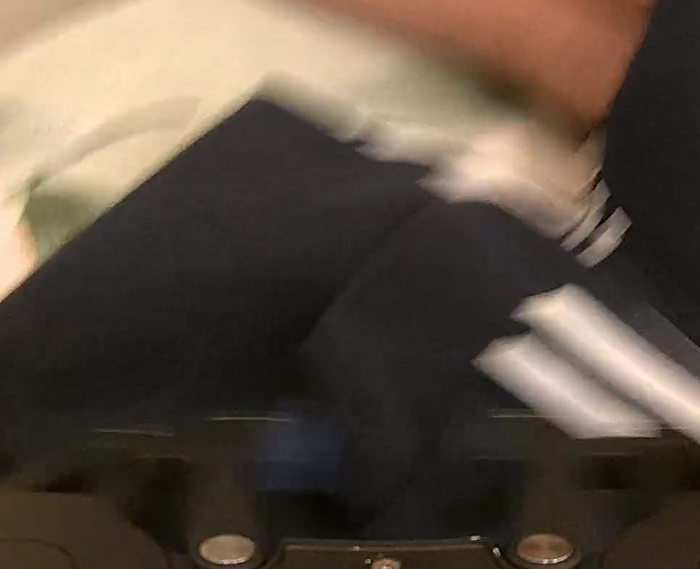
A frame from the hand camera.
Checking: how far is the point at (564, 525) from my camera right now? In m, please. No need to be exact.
0.06 m
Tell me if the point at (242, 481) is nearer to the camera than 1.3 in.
no
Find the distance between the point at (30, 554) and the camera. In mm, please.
51 mm
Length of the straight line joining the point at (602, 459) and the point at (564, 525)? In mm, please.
19 mm
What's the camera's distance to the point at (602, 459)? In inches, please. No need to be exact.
3 in
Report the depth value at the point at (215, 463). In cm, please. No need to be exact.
8 cm
